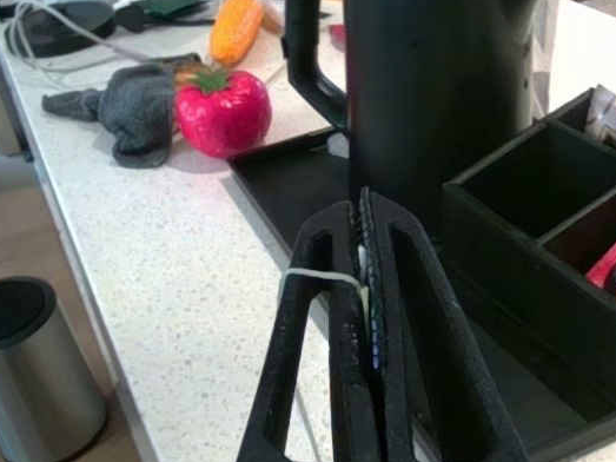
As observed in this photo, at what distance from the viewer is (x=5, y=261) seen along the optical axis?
2065 millimetres

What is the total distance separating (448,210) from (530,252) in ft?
0.253

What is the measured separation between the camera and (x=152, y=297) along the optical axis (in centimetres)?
53.2

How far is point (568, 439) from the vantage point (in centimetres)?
37.2

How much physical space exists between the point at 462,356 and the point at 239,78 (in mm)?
591

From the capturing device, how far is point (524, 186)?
0.505 meters

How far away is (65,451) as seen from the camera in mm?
1449

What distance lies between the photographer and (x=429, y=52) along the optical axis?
46.2cm

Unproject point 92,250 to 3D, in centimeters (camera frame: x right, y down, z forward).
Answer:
(-16.9, 1.6, 59.0)

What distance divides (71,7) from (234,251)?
22.43 inches

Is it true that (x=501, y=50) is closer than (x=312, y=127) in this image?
Yes

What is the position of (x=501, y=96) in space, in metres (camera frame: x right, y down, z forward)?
(0.123, -0.086, 0.488)

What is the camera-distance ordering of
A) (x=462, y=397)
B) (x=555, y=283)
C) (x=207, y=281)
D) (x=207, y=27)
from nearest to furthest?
(x=462, y=397) → (x=555, y=283) → (x=207, y=281) → (x=207, y=27)

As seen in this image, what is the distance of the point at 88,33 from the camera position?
913mm

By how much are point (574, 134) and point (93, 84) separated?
56.2cm

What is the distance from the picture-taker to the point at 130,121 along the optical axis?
0.677 meters

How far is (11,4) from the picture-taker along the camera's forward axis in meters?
1.058

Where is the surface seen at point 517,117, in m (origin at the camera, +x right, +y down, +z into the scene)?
(0.138, -0.075, 0.505)

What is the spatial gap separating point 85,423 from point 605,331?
127.5cm

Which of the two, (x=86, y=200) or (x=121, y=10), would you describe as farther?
(x=121, y=10)

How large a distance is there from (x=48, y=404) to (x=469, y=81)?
45.77 inches

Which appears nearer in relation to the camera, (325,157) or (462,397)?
(462,397)

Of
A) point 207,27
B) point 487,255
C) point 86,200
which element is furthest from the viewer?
point 207,27
